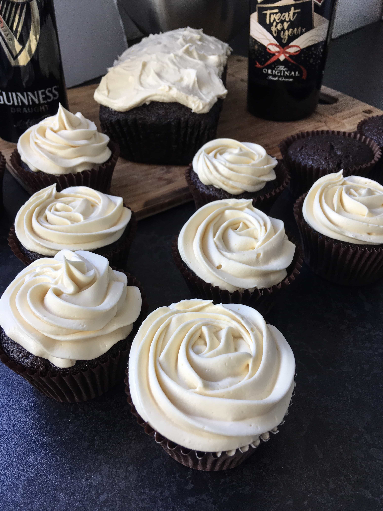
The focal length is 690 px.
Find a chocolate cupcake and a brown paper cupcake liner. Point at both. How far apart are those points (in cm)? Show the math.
Chocolate cupcake: pixel (210, 382), depth: about 28.7 cm
Brown paper cupcake liner: pixel (197, 455), depth: about 28.8 cm
Difference in the image plane: about 3.1 cm
Depth difference = 28.8 - 28.7 = 0.1 cm
Distance = sqrt(difference in the image plane^2 + depth difference^2) = sqrt(3.1^2 + 0.1^2) = 3.1 cm
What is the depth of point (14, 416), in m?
0.334
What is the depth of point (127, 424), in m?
0.329
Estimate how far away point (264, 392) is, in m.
0.287
